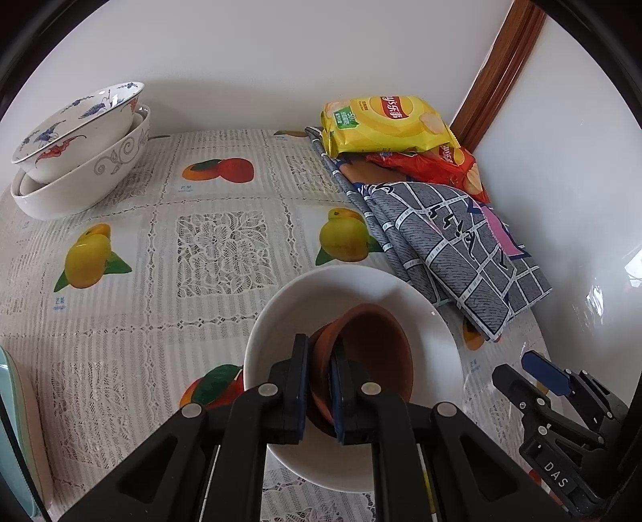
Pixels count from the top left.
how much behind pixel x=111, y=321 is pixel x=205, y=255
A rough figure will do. 5 centimetres.
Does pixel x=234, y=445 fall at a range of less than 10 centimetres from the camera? Yep.
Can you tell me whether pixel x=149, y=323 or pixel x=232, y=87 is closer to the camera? Pixel x=149, y=323.
